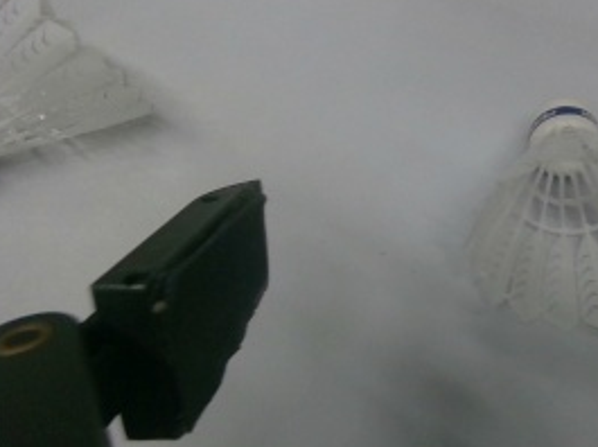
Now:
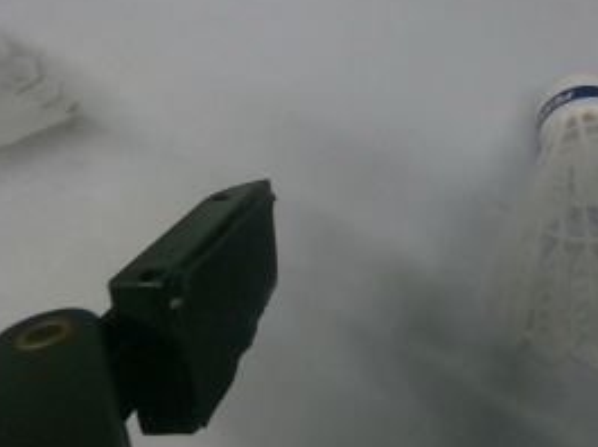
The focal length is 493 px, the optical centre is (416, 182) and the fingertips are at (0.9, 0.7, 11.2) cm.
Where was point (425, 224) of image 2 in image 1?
[427, 210]
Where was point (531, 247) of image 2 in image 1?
[514, 228]
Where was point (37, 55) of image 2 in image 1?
[124, 68]
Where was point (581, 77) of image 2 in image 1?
[563, 101]
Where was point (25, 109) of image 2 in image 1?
[111, 106]
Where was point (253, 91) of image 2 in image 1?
[294, 105]
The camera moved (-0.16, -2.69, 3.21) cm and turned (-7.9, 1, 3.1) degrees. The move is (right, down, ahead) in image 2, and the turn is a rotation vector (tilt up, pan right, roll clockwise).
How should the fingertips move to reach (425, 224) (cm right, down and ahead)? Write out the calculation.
Same point in image 1: (427, 210)
Lens distortion: small
Corrected for the turn = (427, 210) rotated by (7.9, -1, -3.1) degrees = (418, 142)
Shift in y = 142 − 224 = -82 px
Pixels from centre = 142 − 182 = -40 px
Depth = (focal length × move down − pixels from centre × move ahead) / shift = (493 × (-2.69) − (-40) × 3.21) / (-82) = (-1326.17 − (-128.4)) / (-82) = -1197.77 / (-82) = 14.6 cm
Right of the camera = (x − centre x) × depth / focal length = (425 − 416) × 14.6 / 493 = 0.3 cm
Down from the camera = (y − centre y) × depth / focal length = (224 − 182) × 14.6 / 493 = 1.2 cm
From the fingertips = (right, down, depth) − fingertips = (0.3, 1.2, 14.6) − (0.9, 0.7, 11.2) = (-0.6, 0.5, 3.4) cm
If I closed now, would that point be between the fingertips? no
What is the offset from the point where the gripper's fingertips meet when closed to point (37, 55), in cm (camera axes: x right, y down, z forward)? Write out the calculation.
Same point in image 1: (124, 68)
Lens distortion: small
Corrected for the turn = (124, 68) rotated by (7.9, -1, -3.1) degrees = (92, 9)
Shift in x = 92 − 37 = 55 px
Pixels from centre = 92 − 416 = -324 px
Depth = (focal length × move right − pixels from centre × move ahead) / shift = (493 × (-0.16) − (-324) × 3.21) / 55 = (-78.88 − (-1040.04)) / 55 = 961.16 / 55 = 17.5 cm
Right of the camera ≈ -13.6 cm
Down from the camera ≈ -4.6 cm
From the fingertips = (right, down, depth) − fingertips = (-13.6, -4.6, 17.5) − (0.9, 0.7, 11.2) = (-14.5, -5.3, 6.3) cm
If I closed now, would that point be between the fingertips? no
